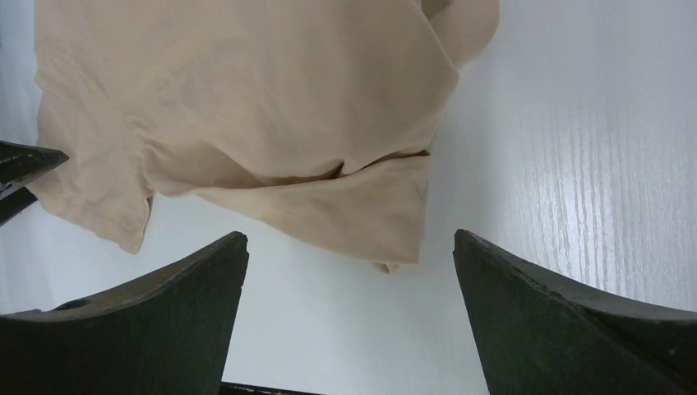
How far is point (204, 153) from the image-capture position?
1.063ft

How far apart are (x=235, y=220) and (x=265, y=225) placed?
0.104ft

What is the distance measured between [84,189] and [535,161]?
1.485 feet

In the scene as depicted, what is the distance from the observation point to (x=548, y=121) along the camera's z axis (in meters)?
0.219

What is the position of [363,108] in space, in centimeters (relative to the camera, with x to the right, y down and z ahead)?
(0.9, -6.8, 26.4)

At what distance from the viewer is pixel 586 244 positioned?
217mm

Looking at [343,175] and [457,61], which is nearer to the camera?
[457,61]

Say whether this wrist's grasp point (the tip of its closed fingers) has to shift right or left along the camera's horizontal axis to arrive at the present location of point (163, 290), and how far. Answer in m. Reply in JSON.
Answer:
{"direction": "left", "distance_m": 0.045}

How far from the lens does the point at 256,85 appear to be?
0.977ft

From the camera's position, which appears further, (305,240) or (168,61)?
(168,61)

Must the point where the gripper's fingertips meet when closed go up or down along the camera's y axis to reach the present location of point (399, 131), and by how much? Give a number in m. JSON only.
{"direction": "up", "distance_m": 0.066}

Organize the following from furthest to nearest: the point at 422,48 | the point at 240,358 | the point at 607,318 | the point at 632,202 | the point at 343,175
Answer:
the point at 240,358, the point at 343,175, the point at 422,48, the point at 632,202, the point at 607,318

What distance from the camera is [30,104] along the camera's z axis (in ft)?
1.384

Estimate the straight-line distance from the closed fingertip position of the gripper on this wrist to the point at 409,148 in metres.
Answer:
0.124

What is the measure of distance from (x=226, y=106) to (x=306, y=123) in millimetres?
83

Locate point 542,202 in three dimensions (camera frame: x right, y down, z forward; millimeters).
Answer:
(122, 2, 225)

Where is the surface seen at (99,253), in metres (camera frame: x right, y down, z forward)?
(-0.282, 0.060, 0.393)

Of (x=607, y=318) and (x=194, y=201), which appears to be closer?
(x=607, y=318)

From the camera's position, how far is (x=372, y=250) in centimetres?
26.9

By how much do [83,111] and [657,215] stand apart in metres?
0.517

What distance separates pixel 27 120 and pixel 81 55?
129mm

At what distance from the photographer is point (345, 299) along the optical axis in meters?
0.283

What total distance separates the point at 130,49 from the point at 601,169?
1.368 ft

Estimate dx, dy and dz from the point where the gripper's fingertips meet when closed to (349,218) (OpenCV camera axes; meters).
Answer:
(-0.001, -0.002, 0.120)

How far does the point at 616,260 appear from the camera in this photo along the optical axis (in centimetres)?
21.2

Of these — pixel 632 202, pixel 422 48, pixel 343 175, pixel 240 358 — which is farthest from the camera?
pixel 240 358

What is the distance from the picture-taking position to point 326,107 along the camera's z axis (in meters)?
0.275
